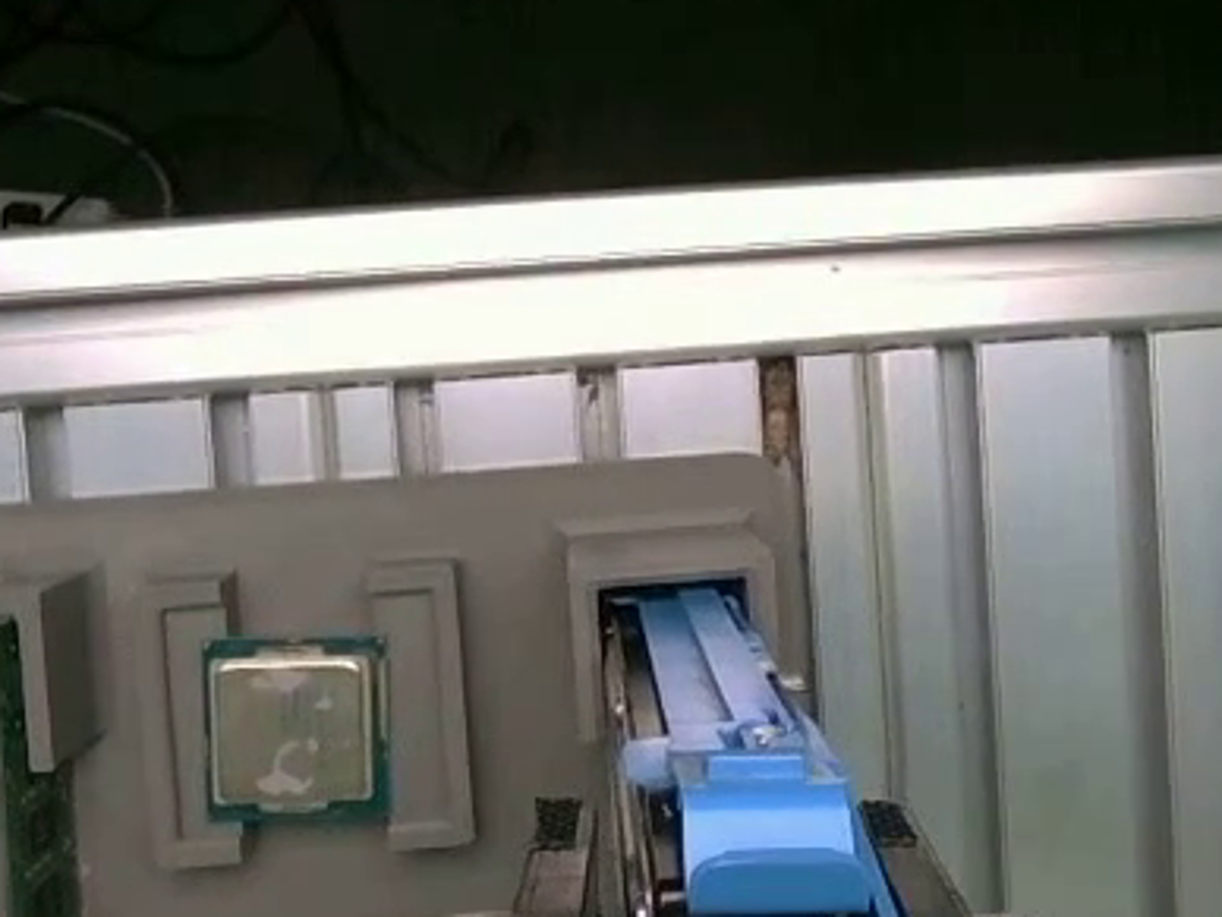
<question>Trimming the image from the bottom edge upward, which of the green memory module or the disk stays visible longer?</question>
<answer>The disk</answer>
<question>Shove the processor chip near (297, 732) toward the green memory module: does it go left or right in this picture?</question>
<answer>Left</answer>
<question>From the camera's spot, on which side of the green memory module should I tell someone to look for the processor chip near (297, 732), right or left?</question>
<answer>Right</answer>
